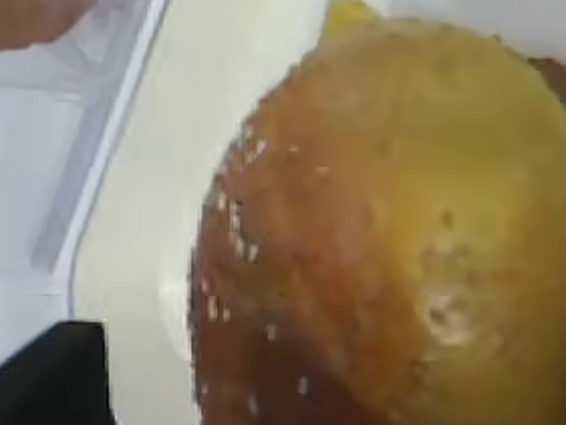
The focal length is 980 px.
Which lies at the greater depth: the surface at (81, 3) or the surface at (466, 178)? the surface at (81, 3)
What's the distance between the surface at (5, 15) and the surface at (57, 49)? 1 inch
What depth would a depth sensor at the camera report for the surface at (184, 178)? 11 inches
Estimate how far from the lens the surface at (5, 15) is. 12 inches
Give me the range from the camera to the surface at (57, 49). 13 inches
